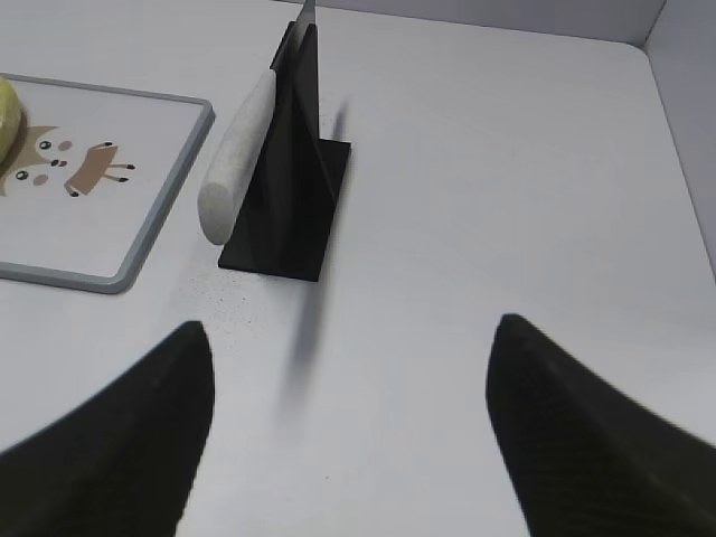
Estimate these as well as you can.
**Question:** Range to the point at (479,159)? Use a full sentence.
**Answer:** The camera sees the point at (479,159) at a depth of 0.500 m.

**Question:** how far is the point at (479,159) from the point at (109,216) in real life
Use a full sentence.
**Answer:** The estimated distance from the point at (479,159) to the point at (109,216) is 0.318 m.

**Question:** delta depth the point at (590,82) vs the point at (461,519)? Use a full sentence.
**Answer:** From the viewpoint, the point at (590,82) is farther than the point at (461,519) by approximately 0.261 m.

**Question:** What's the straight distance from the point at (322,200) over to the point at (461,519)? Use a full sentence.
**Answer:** The estimated distance from the point at (461,519) to the point at (322,200) is 0.253 m.

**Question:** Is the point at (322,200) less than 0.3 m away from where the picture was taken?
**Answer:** nope

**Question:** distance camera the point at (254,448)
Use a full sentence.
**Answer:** The distance between the camera and the point at (254,448) comes out to 0.336 m.

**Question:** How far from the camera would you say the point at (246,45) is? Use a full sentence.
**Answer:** The point at (246,45) lies at roughly 0.591 m from the camera.

